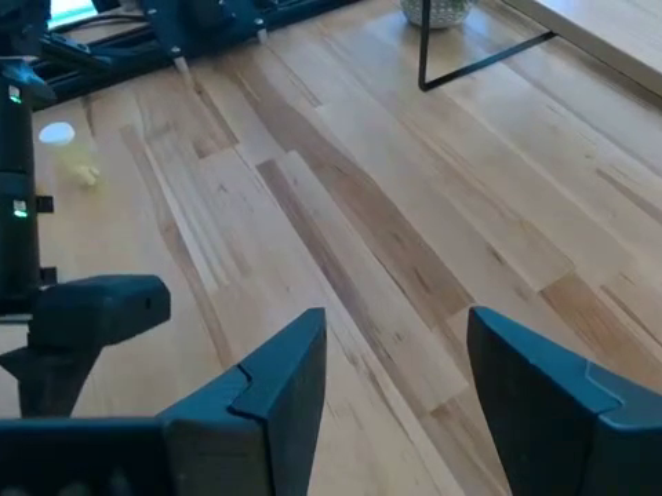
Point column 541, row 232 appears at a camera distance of 36.2 centimeters.
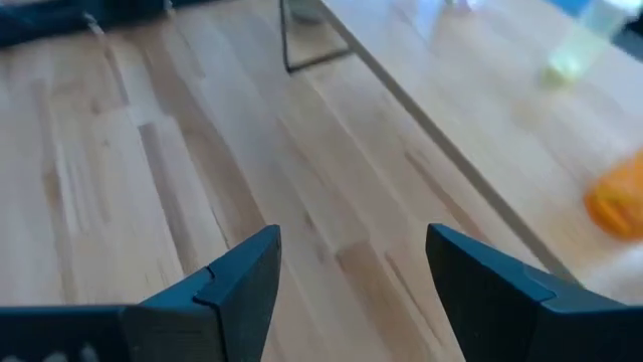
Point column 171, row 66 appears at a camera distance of 44.2 centimeters.
